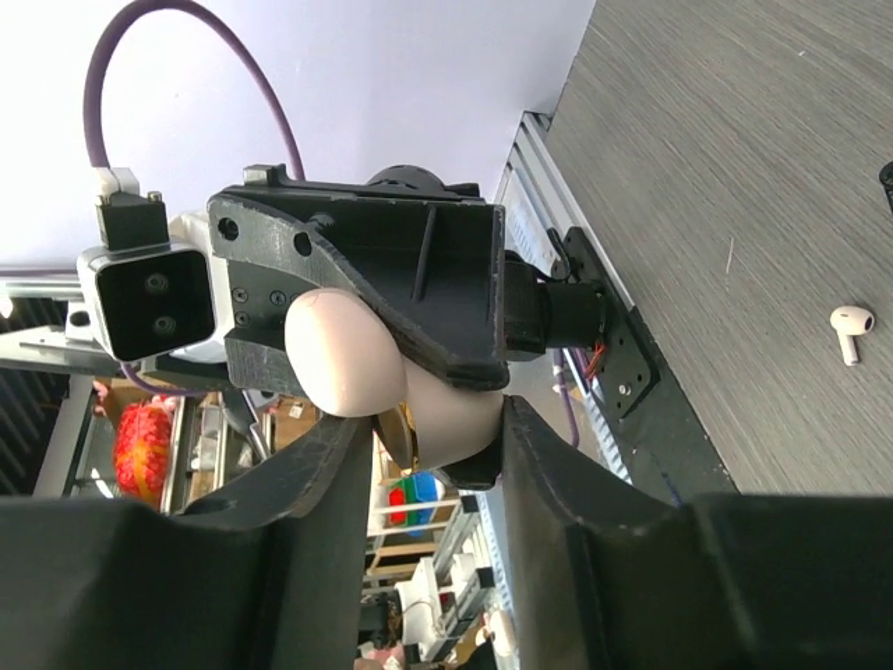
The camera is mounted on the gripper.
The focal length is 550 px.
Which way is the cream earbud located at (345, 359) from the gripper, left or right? left
